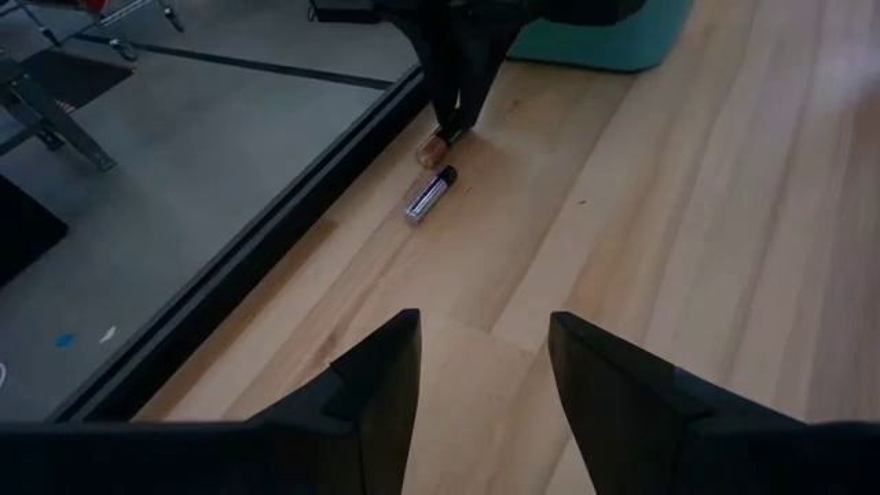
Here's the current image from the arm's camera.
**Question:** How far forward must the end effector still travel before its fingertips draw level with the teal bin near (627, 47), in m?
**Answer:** 0.219 m

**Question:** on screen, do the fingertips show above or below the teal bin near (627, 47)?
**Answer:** below

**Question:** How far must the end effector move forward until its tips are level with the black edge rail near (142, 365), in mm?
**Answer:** 81 mm

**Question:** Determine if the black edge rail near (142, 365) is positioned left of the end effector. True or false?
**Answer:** true

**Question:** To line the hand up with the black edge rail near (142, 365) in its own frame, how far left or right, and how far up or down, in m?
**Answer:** 0.153 m left, then 0.066 m down

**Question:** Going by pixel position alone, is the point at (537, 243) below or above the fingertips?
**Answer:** above

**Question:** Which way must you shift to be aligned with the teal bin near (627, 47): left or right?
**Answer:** right

